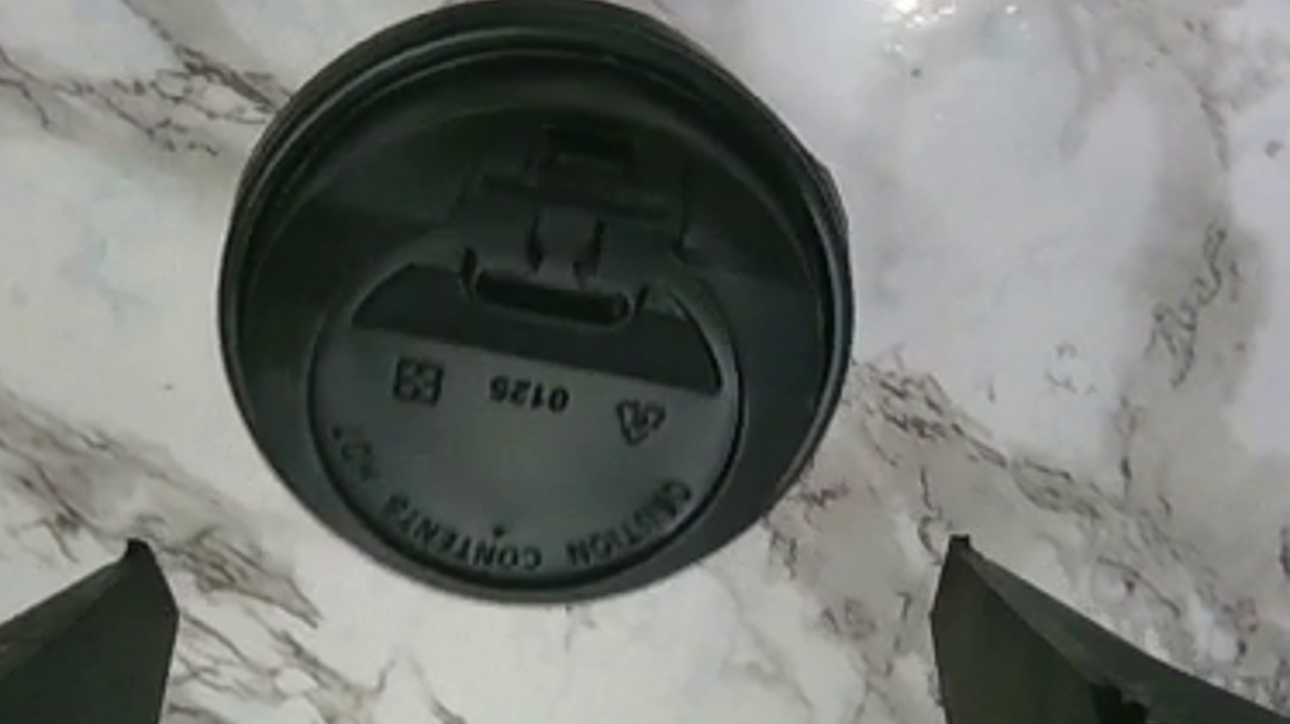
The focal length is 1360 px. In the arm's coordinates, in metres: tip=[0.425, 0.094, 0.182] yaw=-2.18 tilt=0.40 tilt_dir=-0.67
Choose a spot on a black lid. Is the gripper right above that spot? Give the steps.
Black lid: at (536, 298)
Going straight down, the gripper lands at: (549, 409)
Offset right in the picture: about -0.001 m
Offset up in the picture: about 0.017 m
Picture right, in the arm's axes = (cos(yaw), sin(yaw)) = (cos(-2.18), sin(-2.18)) = (-0.572, -0.820)
Picture up, in the arm's axes = (-sin(yaw), cos(yaw)) = (0.820, -0.572)
Move = offset right * picture right + offset up * picture up = -0.001 * (-0.572, -0.820) + 0.017 * (0.820, -0.572) = (0.015, -0.009) m
New position = tip + move = (0.425, 0.094) + (0.015, -0.009) = (0.440, 0.085) m
Distance to move = sqrt(0.015^2 + (-0.009)^2) = 0.017 m
Lined up (within 0.02 m)? 0.017 < 0.02, so yes
